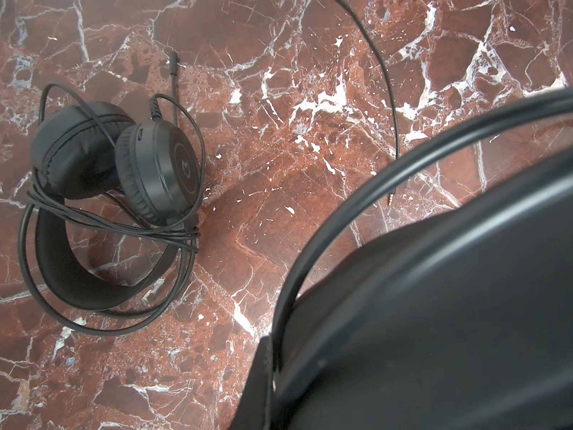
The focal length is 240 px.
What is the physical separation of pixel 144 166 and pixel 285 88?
0.21 metres

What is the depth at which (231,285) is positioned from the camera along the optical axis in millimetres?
301

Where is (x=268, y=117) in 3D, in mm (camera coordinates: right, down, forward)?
(-24, -121, 319)

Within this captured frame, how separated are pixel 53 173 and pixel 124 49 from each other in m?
0.20

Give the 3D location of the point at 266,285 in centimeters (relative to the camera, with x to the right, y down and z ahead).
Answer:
(-2.6, 8.2, 30.3)

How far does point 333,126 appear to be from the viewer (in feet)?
1.05

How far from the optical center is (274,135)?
1.043 feet

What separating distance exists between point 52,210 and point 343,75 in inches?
14.08

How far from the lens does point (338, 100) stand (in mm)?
324

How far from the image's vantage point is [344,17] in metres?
0.33

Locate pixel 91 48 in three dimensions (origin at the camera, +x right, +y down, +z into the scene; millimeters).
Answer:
(-264, -211, 319)

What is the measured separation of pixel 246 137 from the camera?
1.038 feet

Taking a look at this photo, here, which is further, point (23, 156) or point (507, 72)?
point (507, 72)

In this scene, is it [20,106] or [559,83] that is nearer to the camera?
[20,106]

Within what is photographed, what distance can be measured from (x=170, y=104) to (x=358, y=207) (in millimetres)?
331

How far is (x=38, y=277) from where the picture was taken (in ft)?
0.97

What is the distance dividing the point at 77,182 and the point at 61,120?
0.06 meters

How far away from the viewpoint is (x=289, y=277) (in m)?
0.08

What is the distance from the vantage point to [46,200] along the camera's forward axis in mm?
222

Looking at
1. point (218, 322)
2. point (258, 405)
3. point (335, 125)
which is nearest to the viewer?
point (258, 405)

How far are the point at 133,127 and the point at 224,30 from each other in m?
0.20

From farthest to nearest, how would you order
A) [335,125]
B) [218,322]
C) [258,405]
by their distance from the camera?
[335,125]
[218,322]
[258,405]

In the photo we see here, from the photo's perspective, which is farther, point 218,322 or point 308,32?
point 308,32
